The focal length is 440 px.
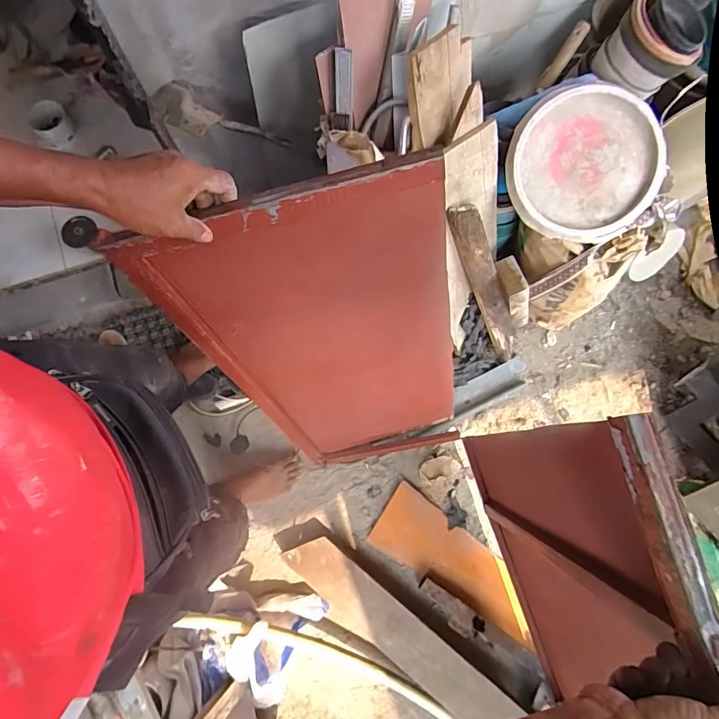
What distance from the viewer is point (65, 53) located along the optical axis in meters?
1.521

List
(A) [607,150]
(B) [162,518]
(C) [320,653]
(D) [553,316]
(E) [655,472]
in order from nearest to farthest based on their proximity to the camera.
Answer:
(E) [655,472] → (B) [162,518] → (A) [607,150] → (C) [320,653] → (D) [553,316]

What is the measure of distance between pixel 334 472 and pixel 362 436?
0.493 feet

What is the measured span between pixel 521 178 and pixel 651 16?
40.1cm

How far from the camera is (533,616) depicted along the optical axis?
3.535 ft

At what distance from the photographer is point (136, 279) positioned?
56.9 centimetres

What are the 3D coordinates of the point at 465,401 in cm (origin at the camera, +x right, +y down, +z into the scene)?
(32.2, 12.7, 132.6)

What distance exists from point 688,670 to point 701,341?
4.533 ft

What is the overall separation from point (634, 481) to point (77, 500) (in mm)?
408

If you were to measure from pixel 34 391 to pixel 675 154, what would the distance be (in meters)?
1.517

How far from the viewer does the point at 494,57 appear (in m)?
1.171

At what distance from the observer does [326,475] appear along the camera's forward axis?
4.172ft

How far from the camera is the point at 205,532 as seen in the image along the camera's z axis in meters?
0.676

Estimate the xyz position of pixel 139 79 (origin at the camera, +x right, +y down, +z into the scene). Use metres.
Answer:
(-0.432, -0.548, 0.854)

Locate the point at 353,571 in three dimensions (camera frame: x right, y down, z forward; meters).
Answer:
(-0.016, 0.576, 1.183)

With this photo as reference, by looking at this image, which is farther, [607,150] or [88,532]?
[607,150]

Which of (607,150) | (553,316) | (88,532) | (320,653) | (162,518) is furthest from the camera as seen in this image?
(553,316)

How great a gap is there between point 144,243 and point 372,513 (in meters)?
0.988

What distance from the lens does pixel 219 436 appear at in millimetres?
1287

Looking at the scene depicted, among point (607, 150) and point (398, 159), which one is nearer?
point (398, 159)

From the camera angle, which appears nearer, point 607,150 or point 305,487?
point 607,150

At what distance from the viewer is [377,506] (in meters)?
1.266

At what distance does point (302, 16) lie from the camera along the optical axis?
0.791 meters
